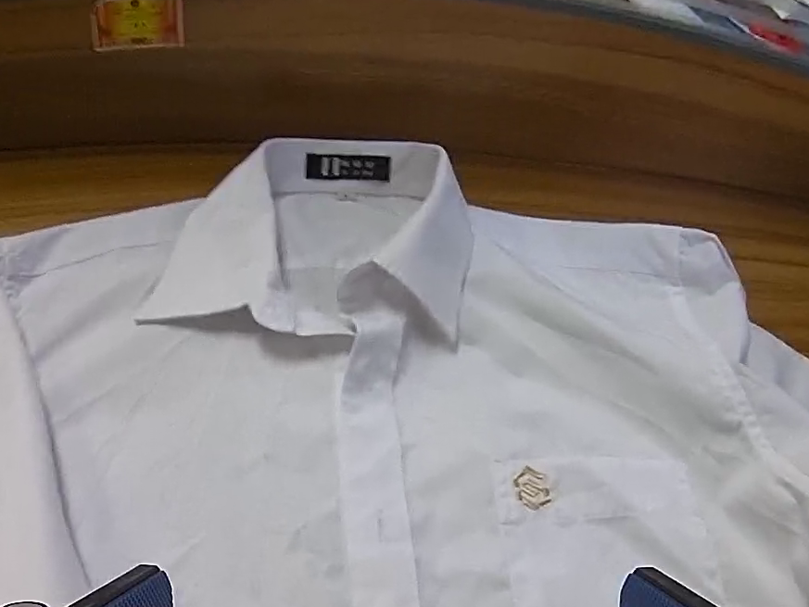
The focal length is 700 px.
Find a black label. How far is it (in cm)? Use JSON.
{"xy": [322, 166], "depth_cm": 43.9}
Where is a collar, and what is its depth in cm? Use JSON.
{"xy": [224, 258], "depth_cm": 37.2}
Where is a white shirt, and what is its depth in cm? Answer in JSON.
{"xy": [292, 391], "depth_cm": 34.7}
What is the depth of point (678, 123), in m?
0.48
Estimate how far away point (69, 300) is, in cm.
36.1
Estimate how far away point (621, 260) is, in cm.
42.2
